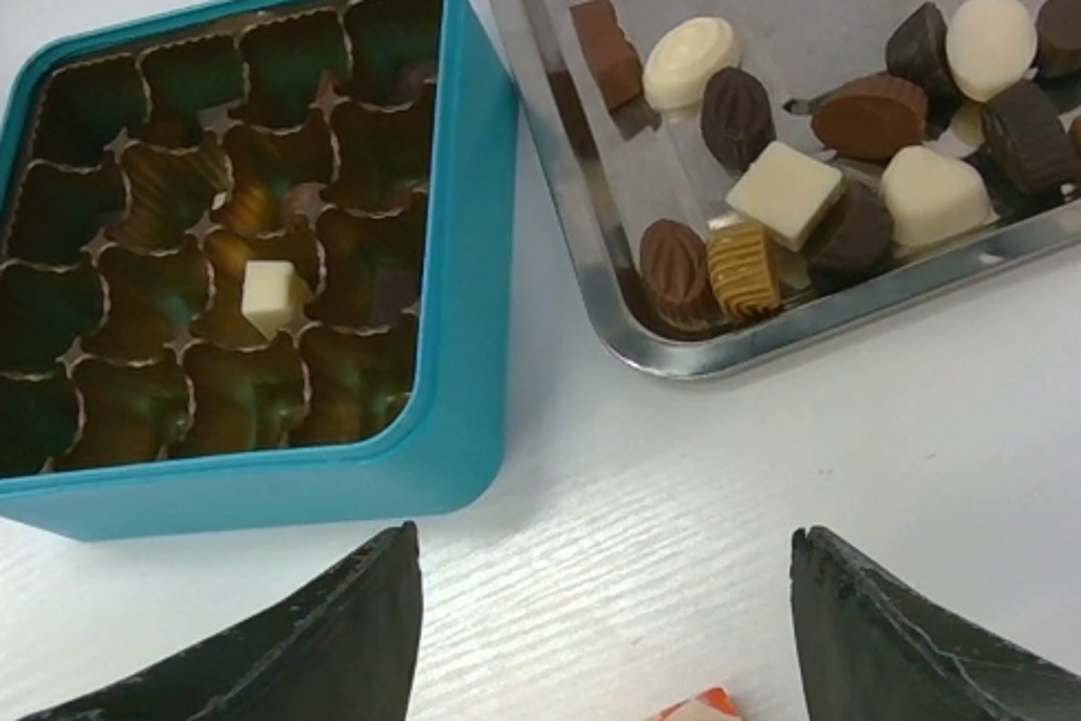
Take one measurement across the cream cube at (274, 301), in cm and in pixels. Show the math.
Actual size ≈ 2.5 cm
Edge pixels: (274, 261), (274, 334)
Size in the image = 334 - 261 = 73 px
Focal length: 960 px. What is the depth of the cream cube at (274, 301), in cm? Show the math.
Distance from the camera = focal length × actual size / size in the image = 960 × 2.5 / 73 = 32.9 cm
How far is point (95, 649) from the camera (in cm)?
33.3
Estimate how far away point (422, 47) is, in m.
0.347
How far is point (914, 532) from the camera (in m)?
0.274
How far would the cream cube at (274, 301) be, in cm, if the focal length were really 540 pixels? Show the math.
Distance from the camera = focal length × actual size / size in the image = 540 × 2.5 / 73 = 18.5 cm
